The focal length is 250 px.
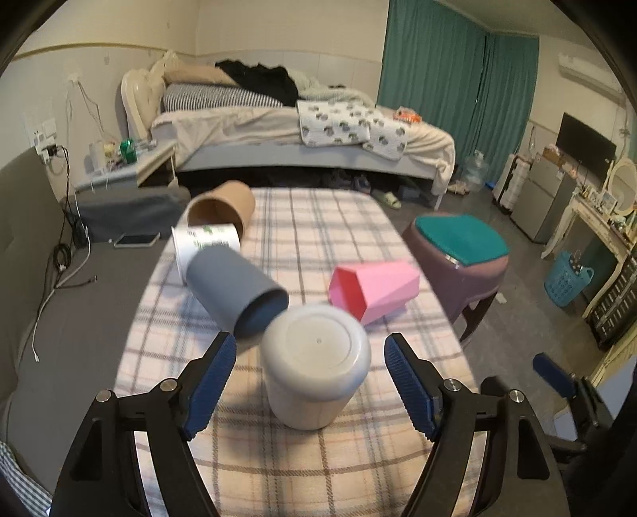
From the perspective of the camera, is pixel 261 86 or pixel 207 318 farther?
pixel 261 86

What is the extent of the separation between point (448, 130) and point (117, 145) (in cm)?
369.4

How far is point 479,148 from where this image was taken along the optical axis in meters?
2.582

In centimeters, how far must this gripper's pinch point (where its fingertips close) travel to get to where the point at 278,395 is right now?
4.7

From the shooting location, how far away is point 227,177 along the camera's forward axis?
1545 mm

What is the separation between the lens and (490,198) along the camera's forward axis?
224.1 centimetres

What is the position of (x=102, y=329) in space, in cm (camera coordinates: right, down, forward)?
(-49.3, 13.6, 41.6)

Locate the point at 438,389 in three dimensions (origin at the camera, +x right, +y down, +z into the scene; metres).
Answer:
(0.044, 0.040, 0.068)

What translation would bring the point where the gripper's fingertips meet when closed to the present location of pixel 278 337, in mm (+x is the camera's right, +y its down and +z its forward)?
(-17, 3, 7)

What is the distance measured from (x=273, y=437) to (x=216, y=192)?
0.307 m

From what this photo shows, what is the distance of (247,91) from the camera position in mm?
1169

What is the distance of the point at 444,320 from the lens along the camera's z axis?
0.920 ft

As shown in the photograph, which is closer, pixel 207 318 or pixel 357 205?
pixel 207 318

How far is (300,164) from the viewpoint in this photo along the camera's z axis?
133.1 cm

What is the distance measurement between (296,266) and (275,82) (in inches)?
58.74

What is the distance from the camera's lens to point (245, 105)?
3.851ft

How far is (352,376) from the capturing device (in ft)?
0.418

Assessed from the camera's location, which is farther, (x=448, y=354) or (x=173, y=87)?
(x=173, y=87)

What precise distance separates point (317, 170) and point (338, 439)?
1.701 m

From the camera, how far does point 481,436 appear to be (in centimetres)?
16.5

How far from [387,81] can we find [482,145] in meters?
1.648

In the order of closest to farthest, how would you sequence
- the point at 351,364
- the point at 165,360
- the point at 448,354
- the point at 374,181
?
the point at 351,364 → the point at 165,360 → the point at 448,354 → the point at 374,181

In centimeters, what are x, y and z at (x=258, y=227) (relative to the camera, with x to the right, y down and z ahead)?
(-8.4, -7.4, 39.7)

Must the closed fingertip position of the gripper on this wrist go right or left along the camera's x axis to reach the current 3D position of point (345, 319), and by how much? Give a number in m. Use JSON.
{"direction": "right", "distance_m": 0.023}

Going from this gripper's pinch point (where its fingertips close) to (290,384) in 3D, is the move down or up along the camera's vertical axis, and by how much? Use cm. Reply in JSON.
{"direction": "down", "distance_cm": 2.6}

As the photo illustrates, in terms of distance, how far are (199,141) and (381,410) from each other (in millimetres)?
1467

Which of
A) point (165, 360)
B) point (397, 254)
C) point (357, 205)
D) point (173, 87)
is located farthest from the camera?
point (173, 87)
